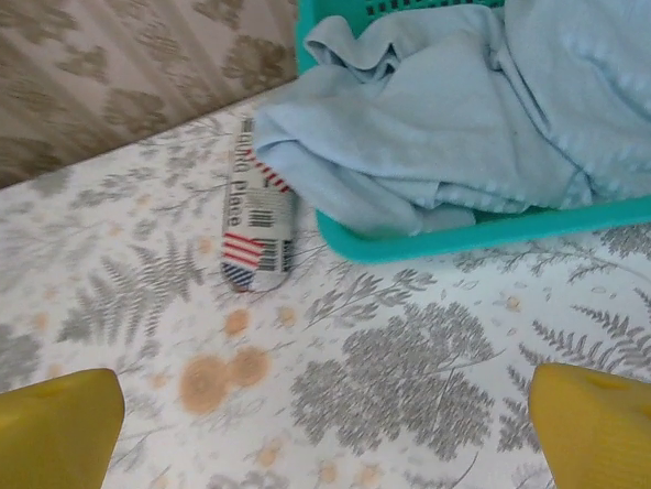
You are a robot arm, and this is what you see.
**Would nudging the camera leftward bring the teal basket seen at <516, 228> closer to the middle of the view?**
No.

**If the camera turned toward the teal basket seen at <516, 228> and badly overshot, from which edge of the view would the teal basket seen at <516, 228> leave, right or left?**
Left.

